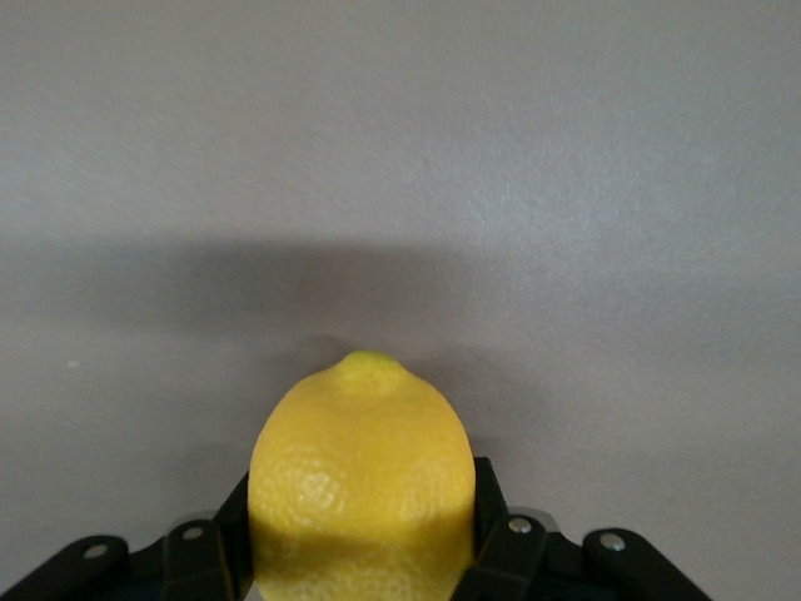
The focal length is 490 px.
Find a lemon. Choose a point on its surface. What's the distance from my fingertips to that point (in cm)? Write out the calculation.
Where the fingertips would meet: pixel (371, 478), depth ≈ 16.4 cm
Lemon: pixel (363, 481), depth ≈ 10.9 cm
Forward = object depth - fingertip depth = 10.9 - 16.4 = -5.5 cm
Right of the fingertips ≈ 0.2 cm
Down from the fingertips ≈ -1.9 cm
Total distance = sqrt(forward^2 + right^2 + down^2) = sqrt((-5.5)^2 + 0.2^2 + (-1.9)^2) = 5.8 cm
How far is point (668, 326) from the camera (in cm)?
17.6
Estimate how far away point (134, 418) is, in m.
0.186
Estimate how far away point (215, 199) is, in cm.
17.5
